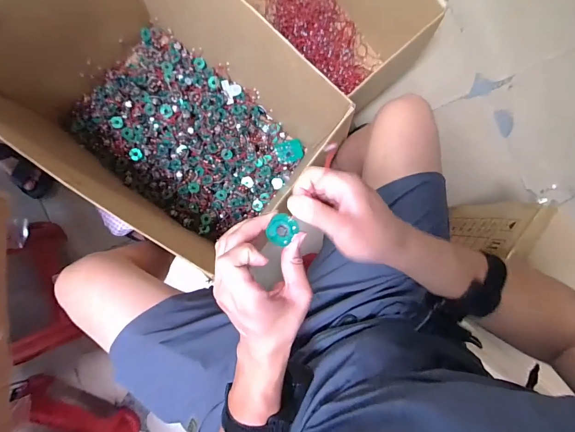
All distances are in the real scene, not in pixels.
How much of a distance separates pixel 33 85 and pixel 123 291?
58.5cm

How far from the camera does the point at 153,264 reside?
2.277 feet

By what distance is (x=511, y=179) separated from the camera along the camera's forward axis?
1210 mm

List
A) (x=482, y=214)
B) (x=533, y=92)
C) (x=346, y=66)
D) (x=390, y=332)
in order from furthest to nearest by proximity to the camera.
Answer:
(x=533, y=92) > (x=346, y=66) > (x=482, y=214) > (x=390, y=332)

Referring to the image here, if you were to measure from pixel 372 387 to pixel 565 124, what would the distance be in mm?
1324

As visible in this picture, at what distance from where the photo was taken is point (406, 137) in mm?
538

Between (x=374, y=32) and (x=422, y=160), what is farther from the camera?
(x=374, y=32)

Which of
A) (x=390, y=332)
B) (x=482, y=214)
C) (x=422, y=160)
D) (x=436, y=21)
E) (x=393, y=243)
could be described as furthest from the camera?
(x=482, y=214)

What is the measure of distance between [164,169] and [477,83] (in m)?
1.16

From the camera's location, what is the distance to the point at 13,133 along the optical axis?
620 mm

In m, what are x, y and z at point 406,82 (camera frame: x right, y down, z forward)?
(0.456, -0.511, 1.260)

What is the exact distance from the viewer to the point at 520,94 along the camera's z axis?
4.103 ft

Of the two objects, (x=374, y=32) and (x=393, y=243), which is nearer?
(x=393, y=243)

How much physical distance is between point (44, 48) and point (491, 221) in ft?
3.89

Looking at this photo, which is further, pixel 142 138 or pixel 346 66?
pixel 346 66

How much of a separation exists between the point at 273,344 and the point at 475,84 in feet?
4.30

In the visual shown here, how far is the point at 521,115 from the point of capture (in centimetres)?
120.6

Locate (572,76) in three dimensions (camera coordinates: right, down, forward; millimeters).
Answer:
(1079, -529, 1245)

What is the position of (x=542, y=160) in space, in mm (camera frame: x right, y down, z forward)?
(914, -199, 1177)

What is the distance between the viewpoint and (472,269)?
0.33 metres

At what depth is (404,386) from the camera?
0.32 metres

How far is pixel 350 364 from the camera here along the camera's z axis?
0.40 m

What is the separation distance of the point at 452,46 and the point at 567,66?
46.5cm
